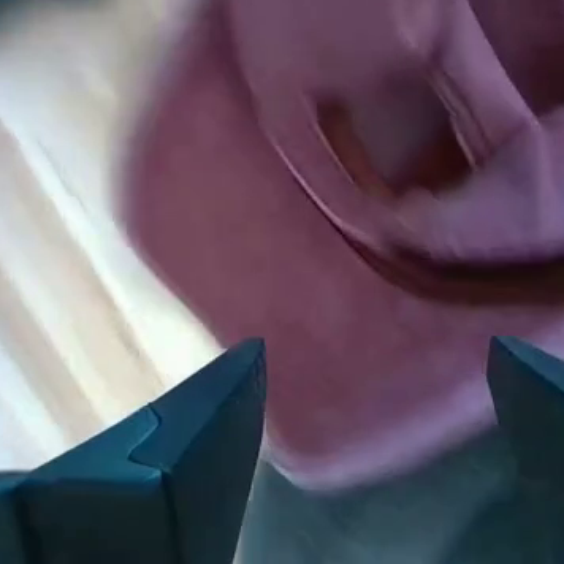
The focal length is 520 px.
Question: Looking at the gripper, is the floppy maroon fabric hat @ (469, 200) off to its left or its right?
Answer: right

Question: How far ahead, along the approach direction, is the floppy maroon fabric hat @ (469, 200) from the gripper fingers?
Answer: ~82 mm

